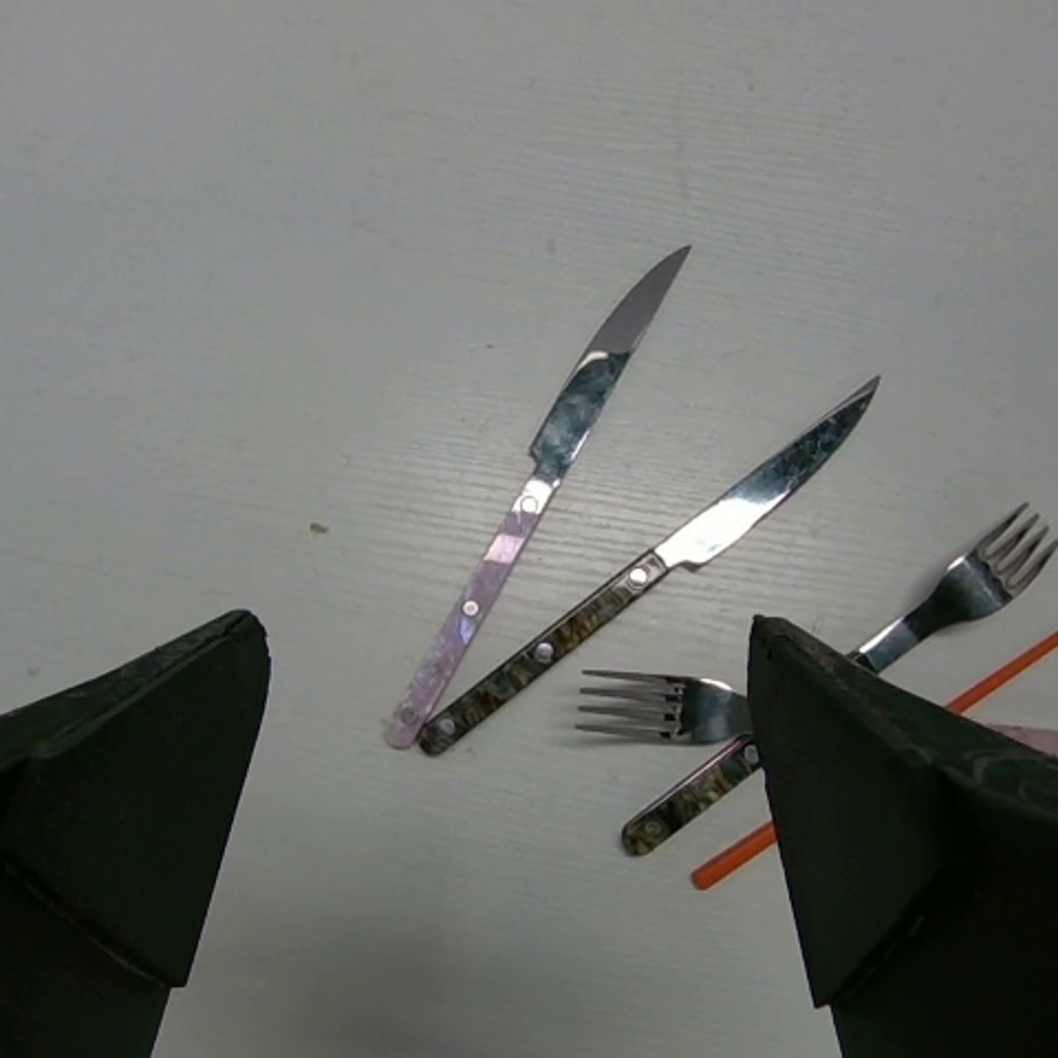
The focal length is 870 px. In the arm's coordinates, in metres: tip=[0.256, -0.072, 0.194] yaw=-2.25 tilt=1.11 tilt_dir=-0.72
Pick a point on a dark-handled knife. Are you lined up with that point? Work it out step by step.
Dark-handled knife: at (763, 490)
Where the gripper would land if lowered vertically: (491, 689)
Gap right in the picture ≈ 0.107 m
Gap up in the picture ≈ 0.077 m
Picture right, in the arm's axes = (cos(yaw), sin(yaw)) = (cos(-2.25), sin(-2.25)) = (-0.628, -0.778)
Picture up, in the arm's axes = (-sin(yaw), cos(yaw)) = (0.778, -0.628)
Move = gap right * picture right + gap up * picture up = 0.107 * (-0.628, -0.778) + 0.077 * (0.778, -0.628) = (-0.007, -0.132) m
New position = tip + move = (0.256, -0.072) + (-0.007, -0.132) = (0.249, -0.204) m
Length of the move = sqrt((-0.007)^2 + (-0.132)^2) = 0.132 m
Lined up (within 0.02 m)? 0.132 >= 0.02, so no
